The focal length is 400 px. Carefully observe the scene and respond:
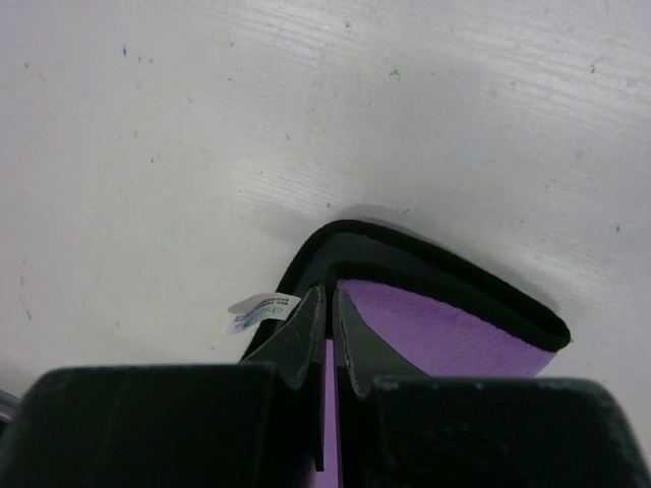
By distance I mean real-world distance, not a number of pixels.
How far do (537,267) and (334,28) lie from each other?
6.32 inches

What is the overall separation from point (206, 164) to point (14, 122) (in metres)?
0.149

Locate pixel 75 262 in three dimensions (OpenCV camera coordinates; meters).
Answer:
(-0.199, 0.010, 0.305)

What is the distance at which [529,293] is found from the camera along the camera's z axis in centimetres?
21.6

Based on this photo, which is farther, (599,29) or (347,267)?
(347,267)

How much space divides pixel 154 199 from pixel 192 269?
2.09 inches

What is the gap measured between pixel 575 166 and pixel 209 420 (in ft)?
0.680

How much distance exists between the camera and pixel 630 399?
222mm

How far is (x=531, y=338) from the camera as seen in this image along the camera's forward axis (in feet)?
0.696

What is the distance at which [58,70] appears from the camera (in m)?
0.247

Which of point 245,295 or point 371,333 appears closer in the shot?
point 371,333

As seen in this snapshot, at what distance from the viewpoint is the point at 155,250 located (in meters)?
0.279

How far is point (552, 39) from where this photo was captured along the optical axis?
173mm

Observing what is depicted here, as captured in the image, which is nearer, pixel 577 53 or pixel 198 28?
pixel 577 53

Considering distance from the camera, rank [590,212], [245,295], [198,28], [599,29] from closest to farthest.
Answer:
1. [599,29]
2. [590,212]
3. [198,28]
4. [245,295]

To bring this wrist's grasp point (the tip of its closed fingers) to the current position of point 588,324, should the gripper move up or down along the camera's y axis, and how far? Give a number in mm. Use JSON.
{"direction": "down", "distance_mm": 22}

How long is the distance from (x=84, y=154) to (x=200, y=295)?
0.400 feet

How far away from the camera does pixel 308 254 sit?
242mm

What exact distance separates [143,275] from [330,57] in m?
0.200

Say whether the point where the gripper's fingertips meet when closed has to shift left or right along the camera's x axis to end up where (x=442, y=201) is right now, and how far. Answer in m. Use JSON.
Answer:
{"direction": "right", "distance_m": 0.059}

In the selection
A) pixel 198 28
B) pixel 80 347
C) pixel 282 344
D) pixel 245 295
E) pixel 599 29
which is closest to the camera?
pixel 282 344

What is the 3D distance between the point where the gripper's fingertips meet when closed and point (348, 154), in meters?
0.097

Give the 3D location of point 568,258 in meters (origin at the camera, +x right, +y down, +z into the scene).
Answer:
(0.121, 0.004, 0.204)

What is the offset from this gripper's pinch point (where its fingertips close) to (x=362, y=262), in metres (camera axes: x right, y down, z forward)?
(0.017, -0.011, 0.074)

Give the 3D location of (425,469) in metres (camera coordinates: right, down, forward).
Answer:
(0.007, 0.016, 0.029)

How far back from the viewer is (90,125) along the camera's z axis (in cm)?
25.6

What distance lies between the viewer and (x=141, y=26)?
8.74 inches
